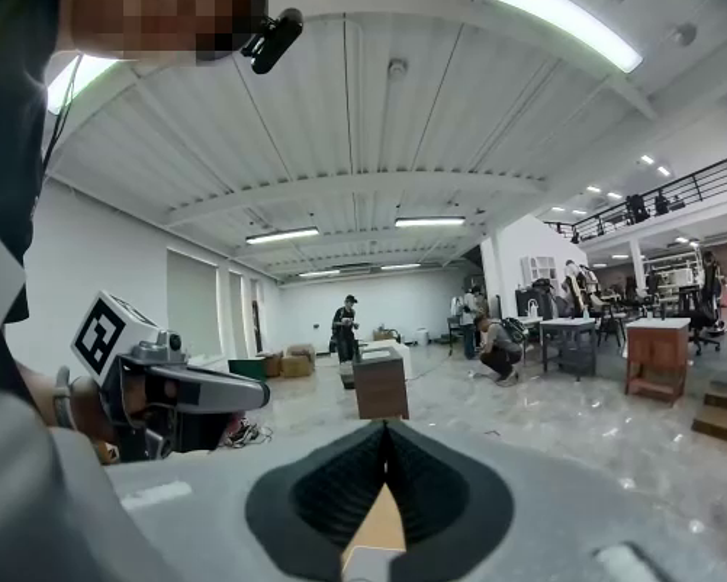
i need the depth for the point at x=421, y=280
~527cm
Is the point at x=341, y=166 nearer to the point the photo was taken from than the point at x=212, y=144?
no
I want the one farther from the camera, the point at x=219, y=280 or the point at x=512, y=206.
the point at x=219, y=280
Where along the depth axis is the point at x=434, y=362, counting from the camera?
~441cm
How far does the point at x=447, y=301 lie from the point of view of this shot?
~517cm
